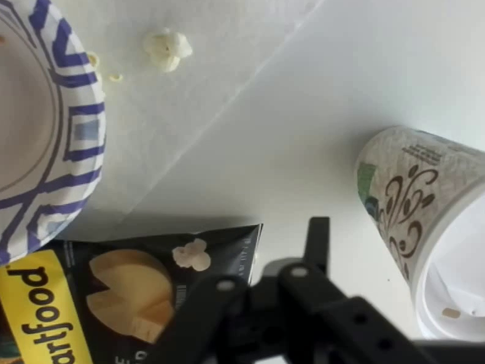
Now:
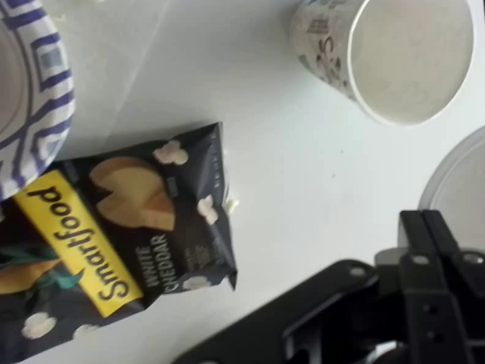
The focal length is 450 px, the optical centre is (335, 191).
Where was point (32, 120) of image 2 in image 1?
[44, 188]
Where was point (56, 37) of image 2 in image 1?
[100, 107]
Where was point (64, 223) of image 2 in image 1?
[40, 314]
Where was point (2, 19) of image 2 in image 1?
[49, 70]
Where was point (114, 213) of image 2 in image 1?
[103, 312]
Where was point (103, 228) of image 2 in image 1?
[85, 324]
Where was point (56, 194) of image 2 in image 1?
[42, 277]
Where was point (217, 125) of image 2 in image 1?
[255, 228]
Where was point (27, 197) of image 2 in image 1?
[6, 275]
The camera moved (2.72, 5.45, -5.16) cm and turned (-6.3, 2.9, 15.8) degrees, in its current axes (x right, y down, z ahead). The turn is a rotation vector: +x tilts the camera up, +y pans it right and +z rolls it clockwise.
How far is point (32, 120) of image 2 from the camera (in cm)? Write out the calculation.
In image 1: (44, 188)
Lens distortion: small
With the camera's turn undone = (44, 188) rotated by (6.3, -2.9, -15.8) degrees = (16, 223)
Shift in y = 223 - 120 = 103 px
Pixels from centre = 223 - 191 = 32 px
Depth = (focal length * move down - pixels from centre * move ahead) / shift = (450 * 5.45 - 32 * (-5.16)) / 103 = (2452.5 - (-165.12)) / 103 = 2617.62 / 103 = 25.4 cm
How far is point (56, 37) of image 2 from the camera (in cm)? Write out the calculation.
In image 1: (100, 107)
Lens distortion: small
With the camera's turn undone = (100, 107) rotated by (6.3, -2.9, -15.8) degrees = (44, 127)
Shift in y = 127 - 37 = 90 px
Pixels from centre = 127 - 191 = -64 px
Depth = (focal length * move down - pixels from centre * move ahead) / shift = (450 * 5.45 - (-64) * (-5.16)) / 90 = (2452.5 - 330.24) / 90 = 2122.26 / 90 = 23.6 cm
